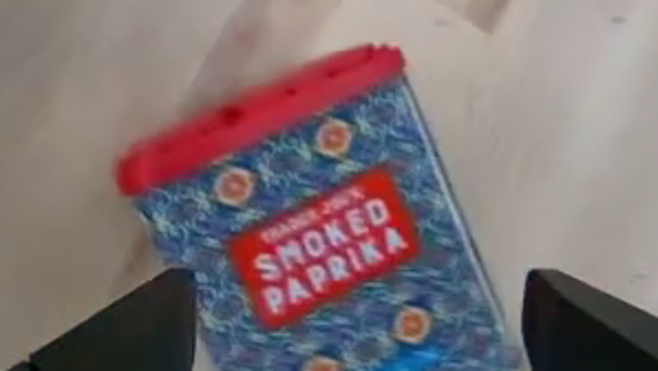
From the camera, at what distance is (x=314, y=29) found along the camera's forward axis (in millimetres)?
191

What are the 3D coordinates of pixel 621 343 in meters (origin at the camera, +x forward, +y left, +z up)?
(0.082, -0.033, -0.018)

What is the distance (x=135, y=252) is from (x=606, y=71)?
0.15 metres

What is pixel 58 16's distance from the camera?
17.1 centimetres

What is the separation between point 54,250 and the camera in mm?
175

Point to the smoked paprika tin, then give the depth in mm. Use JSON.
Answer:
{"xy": [323, 292], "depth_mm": 150}

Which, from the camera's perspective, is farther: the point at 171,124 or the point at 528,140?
the point at 528,140

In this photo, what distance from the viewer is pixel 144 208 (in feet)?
0.45

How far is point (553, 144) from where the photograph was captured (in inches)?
8.49

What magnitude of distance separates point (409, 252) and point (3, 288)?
9.9 cm

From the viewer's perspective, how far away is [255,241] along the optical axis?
144mm

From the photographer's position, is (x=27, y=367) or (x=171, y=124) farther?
(x=171, y=124)

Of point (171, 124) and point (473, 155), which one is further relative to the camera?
point (473, 155)

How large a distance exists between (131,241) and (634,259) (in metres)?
0.15

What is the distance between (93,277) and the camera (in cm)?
17.8

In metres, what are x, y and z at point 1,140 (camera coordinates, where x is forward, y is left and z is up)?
(0.169, 0.079, 0.011)

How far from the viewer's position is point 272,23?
18.8 centimetres

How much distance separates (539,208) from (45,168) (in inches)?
5.49
